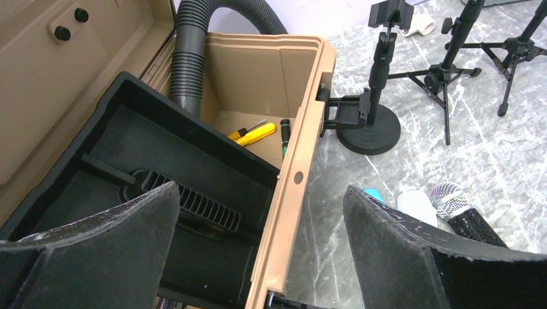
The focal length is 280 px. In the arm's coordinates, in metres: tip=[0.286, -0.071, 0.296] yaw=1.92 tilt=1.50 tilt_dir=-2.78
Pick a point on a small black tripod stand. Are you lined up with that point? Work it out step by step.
Small black tripod stand: at (437, 80)
Where the gripper would land if it went straight down: (284, 249)
Error right in the image ≈ 0.252 m
Error up in the image ≈ 0.301 m
Image right, in the arm's axes = (cos(yaw), sin(yaw)) = (cos(1.92), sin(1.92)) = (-0.342, 0.940)
Image up, in the arm's axes = (-sin(yaw), cos(yaw)) = (-0.940, -0.342)
Move = error right * image right + error up * image up = 0.252 * (-0.342, 0.940) + 0.301 * (-0.940, -0.342) = (-0.369, 0.134) m
Target = tip + move = (0.286, -0.071) + (-0.369, 0.134) = (-0.083, 0.063) m
Length of the move = sqrt((-0.369)^2 + 0.134^2) = 0.393 m
Lined up (within 0.02 m)? 0.393 >= 0.02, so no
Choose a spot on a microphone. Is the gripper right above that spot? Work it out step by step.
Microphone: at (449, 196)
Where the gripper would land if it went straight down: (284, 249)
Error right in the image ≈ 0.209 m
Error up in the image ≈ 0.097 m
Image right, in the arm's axes = (cos(yaw), sin(yaw)) = (cos(1.92), sin(1.92)) = (-0.342, 0.940)
Image up, in the arm's axes = (-sin(yaw), cos(yaw)) = (-0.940, -0.342)
Move = error right * image right + error up * image up = 0.209 * (-0.342, 0.940) + 0.097 * (-0.940, -0.342) = (-0.163, 0.163) m
Target = tip + move = (0.286, -0.071) + (-0.163, 0.163) = (0.123, 0.092) m
Length of the move = sqrt((-0.163)^2 + 0.163^2) = 0.231 m
Lined up (within 0.02 m)? 0.231 >= 0.02, so no
